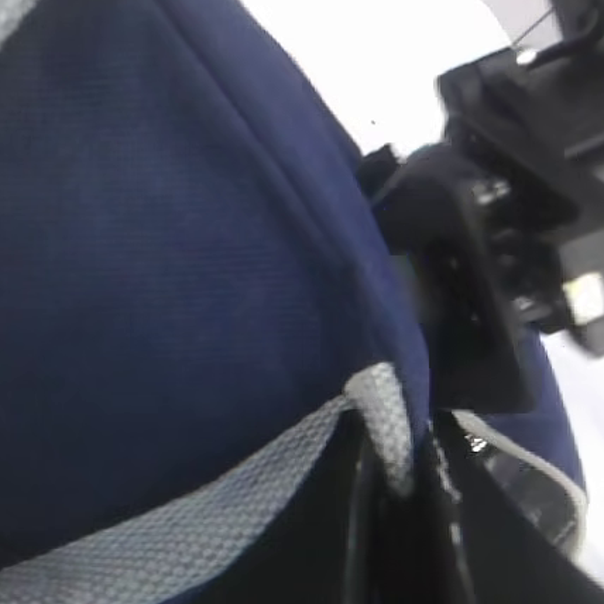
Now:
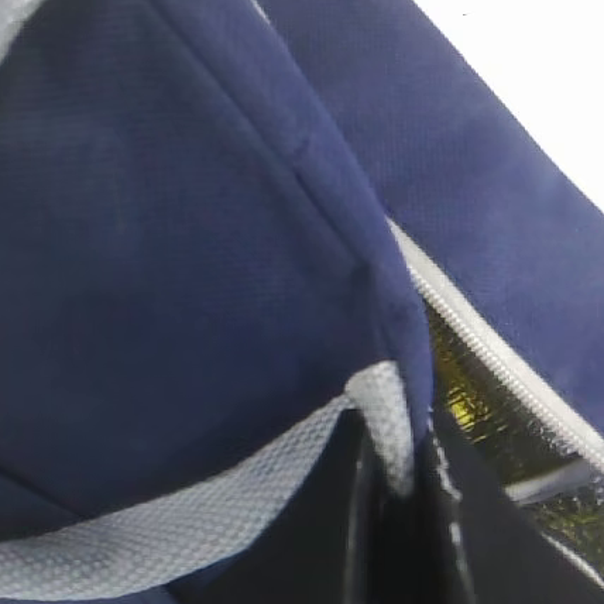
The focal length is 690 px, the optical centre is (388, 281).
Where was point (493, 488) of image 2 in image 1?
on the gripper
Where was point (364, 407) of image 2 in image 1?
moved
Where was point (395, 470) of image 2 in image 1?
moved
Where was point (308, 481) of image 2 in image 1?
on the gripper
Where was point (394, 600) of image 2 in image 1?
on the gripper
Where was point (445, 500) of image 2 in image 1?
on the gripper
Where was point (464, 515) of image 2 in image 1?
on the gripper
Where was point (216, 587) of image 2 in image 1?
on the gripper
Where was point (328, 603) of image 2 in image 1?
on the gripper
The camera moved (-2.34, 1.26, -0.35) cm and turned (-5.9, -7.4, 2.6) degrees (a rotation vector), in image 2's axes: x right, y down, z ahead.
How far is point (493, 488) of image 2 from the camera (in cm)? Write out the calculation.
Same point in image 1: it moves with the camera, so can't triangulate
Depth by eye ≈ 9.0 cm
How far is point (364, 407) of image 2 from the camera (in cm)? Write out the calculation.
Same point in image 1: it moved, so can't triangulate
Depth by eye ≈ 10.4 cm
